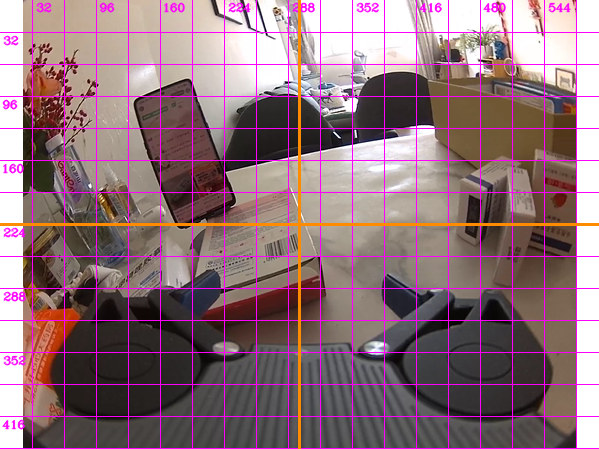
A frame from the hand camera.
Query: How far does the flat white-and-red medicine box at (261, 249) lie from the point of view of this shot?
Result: 20.3 cm
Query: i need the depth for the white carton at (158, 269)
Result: 16.3 cm
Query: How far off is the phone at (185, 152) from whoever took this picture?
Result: 25.6 cm
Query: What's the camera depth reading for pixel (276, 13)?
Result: 298.1 cm
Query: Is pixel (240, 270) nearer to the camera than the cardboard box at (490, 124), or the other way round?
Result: Pixel (240, 270)
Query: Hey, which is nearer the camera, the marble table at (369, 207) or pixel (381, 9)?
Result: The marble table at (369, 207)
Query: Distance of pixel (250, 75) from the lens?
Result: 166.6 cm
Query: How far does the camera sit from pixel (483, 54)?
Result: 219.9 cm
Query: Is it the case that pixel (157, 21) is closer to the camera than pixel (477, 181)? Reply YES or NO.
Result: NO
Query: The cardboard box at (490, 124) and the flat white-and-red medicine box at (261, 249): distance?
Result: 28.8 cm
